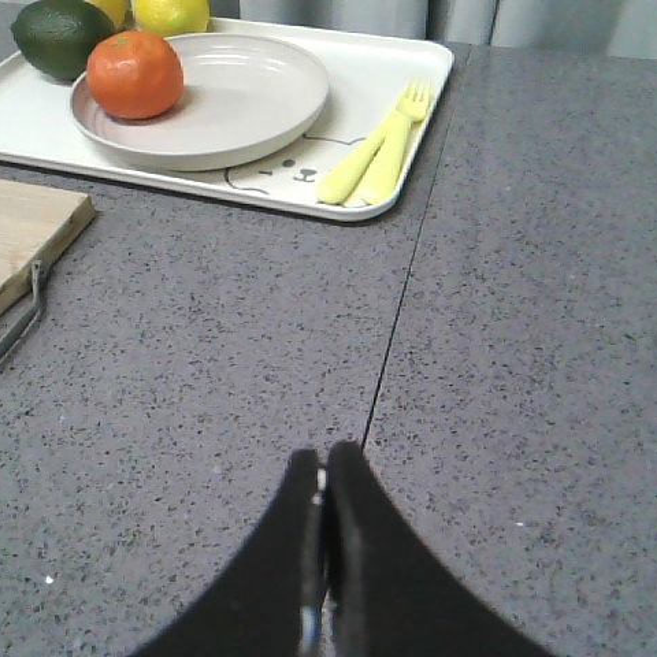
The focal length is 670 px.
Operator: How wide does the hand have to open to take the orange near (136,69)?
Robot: The orange near (136,69) has a width of 0.071 m.
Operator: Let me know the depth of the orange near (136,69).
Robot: The distance between the lens and the orange near (136,69) is 0.500 m.
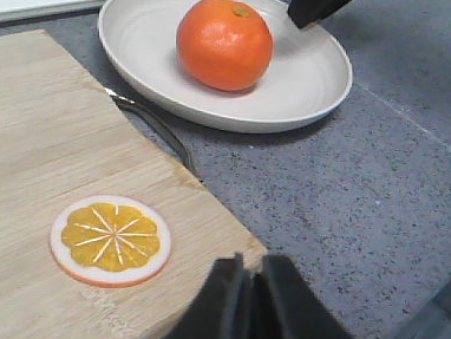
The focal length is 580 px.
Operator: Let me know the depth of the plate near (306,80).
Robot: The distance between the lens and the plate near (306,80) is 0.475 m.
